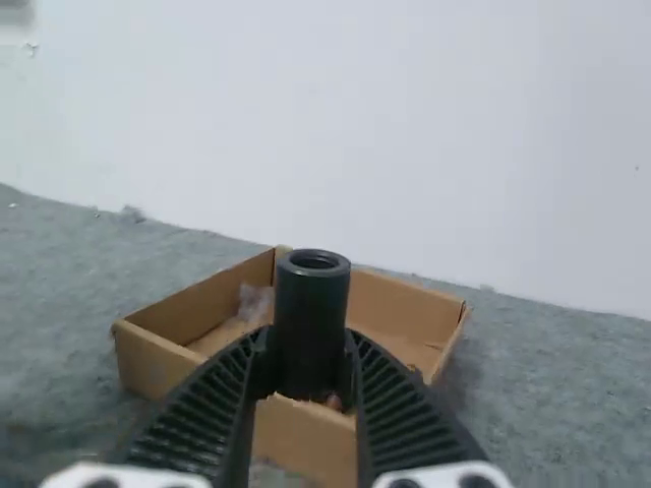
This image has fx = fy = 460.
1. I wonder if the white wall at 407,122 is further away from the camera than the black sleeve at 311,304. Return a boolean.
true
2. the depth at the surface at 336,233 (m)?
Maybe 0.464 meters.
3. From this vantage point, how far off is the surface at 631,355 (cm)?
The surface at 631,355 sits about 34.1 centimeters away.
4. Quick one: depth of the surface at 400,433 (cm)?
It's 8.6 centimeters away.
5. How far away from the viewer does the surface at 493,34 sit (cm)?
The surface at 493,34 sits about 36.6 centimeters away.
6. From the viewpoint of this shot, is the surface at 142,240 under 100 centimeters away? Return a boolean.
true
